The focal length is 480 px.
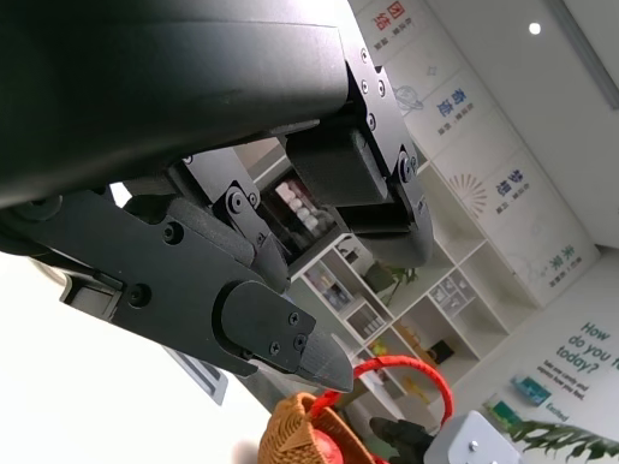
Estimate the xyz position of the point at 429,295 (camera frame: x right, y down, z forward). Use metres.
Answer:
(0.952, 0.500, 3.710)

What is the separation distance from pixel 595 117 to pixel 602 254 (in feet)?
4.784

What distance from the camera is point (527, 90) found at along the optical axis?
308.9 centimetres

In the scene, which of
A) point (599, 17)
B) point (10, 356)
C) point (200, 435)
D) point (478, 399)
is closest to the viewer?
point (10, 356)

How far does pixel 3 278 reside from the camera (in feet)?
1.310

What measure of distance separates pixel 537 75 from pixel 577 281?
1722 millimetres

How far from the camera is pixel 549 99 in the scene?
295.0 centimetres

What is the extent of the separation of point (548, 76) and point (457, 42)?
793 millimetres

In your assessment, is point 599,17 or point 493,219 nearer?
point 599,17

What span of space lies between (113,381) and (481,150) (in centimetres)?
347.9

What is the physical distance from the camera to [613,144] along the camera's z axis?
9.051 feet

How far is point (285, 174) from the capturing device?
379.9cm

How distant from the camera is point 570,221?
3.638 metres

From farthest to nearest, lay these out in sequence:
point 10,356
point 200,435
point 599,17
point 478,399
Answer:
point 478,399 → point 599,17 → point 200,435 → point 10,356

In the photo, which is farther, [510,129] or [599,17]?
[510,129]

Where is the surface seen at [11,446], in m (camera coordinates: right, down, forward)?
(-0.174, 0.126, 0.286)

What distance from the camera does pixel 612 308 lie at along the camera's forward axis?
3.191 meters

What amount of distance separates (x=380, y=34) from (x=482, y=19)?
0.707 metres

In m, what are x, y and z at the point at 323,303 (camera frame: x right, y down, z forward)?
(0.115, 0.553, 3.675)

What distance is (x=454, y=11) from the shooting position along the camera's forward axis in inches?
123.72

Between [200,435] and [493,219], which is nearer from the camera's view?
[200,435]

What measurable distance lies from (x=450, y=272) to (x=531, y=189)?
35.33 inches

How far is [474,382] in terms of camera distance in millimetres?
3587
